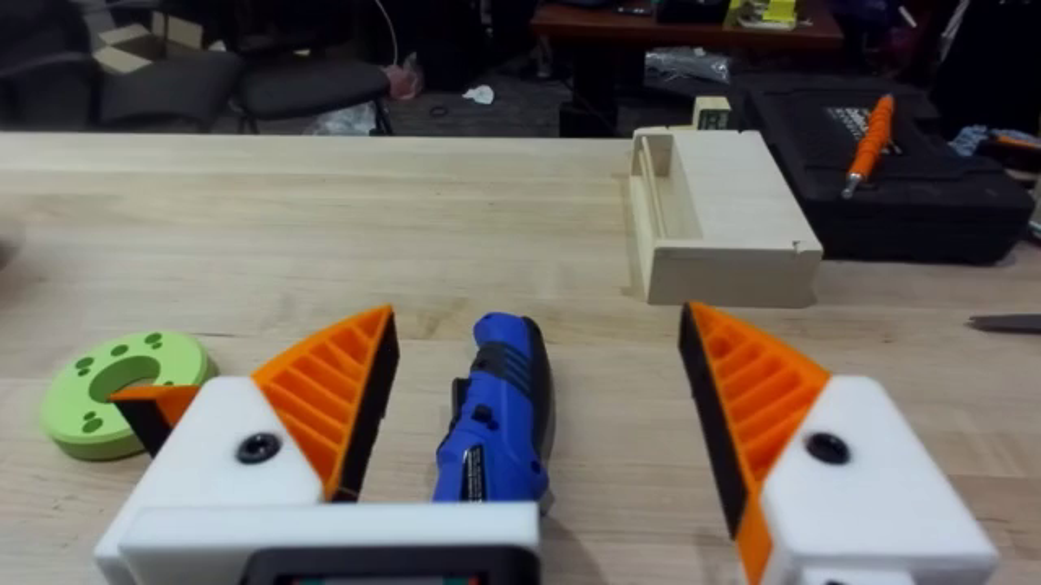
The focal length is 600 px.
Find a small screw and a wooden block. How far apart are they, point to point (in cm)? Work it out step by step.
Small screw: at (262, 444), depth: about 12.1 cm
Wooden block: at (727, 246), depth: about 39.9 cm
Difference across the image: about 19.7 cm
Depth difference = 39.9 - 12.1 = 27.8 cm
Distance = sqrt(difference across the image^2 + depth difference^2) = sqrt(19.7^2 + 27.8^2) = 34.1 cm
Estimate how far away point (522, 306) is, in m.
0.432
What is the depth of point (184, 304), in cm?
43.9
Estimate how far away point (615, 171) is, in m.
0.588
